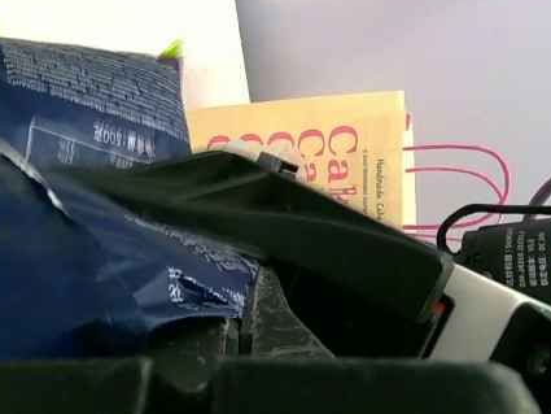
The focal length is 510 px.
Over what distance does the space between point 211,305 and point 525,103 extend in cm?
73.1

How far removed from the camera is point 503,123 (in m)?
0.74

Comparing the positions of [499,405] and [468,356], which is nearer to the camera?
[499,405]

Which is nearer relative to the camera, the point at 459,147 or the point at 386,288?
the point at 386,288

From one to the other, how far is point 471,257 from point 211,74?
54.5 centimetres

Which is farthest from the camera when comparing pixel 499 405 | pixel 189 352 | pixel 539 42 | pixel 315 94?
pixel 315 94

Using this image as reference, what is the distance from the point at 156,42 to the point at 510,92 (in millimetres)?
489

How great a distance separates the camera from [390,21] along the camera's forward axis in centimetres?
75.4

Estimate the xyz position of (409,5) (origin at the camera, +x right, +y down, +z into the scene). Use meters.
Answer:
(0.193, -0.290, 0.740)

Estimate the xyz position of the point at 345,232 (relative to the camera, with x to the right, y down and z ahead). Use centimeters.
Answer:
(2.1, 0.8, 15.5)

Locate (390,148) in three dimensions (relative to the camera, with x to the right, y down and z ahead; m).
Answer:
(0.111, -0.056, 0.494)

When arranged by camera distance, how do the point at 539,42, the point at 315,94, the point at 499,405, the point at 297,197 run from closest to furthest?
1. the point at 499,405
2. the point at 297,197
3. the point at 539,42
4. the point at 315,94

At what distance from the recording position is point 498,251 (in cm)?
21.6

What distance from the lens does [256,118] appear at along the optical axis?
555 mm

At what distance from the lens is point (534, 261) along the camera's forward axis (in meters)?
0.21

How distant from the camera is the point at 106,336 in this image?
108 mm

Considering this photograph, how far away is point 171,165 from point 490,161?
0.68 meters

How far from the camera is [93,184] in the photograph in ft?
0.49

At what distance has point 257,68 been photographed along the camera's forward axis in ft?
2.77

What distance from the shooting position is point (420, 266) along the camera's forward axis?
0.15m

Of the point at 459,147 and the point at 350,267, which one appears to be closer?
the point at 350,267

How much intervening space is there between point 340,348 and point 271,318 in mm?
80

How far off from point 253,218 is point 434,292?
5.8 cm
